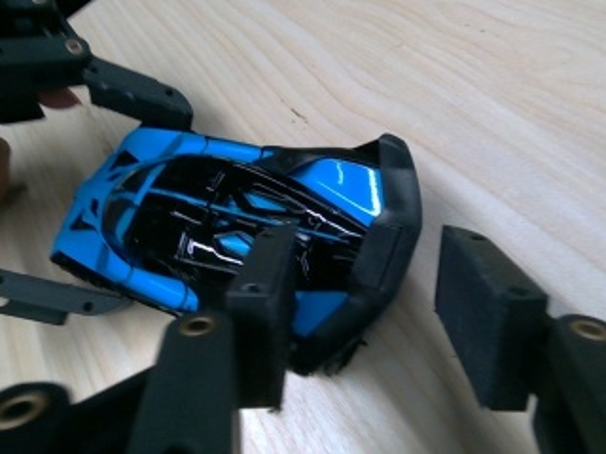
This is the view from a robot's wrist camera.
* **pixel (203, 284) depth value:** 113 mm
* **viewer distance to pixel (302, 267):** 95 mm
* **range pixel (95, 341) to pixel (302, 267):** 111 mm
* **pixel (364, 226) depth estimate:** 94 mm
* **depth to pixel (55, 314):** 147 mm
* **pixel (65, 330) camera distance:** 171 mm
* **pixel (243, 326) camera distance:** 70 mm
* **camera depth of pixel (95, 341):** 163 mm
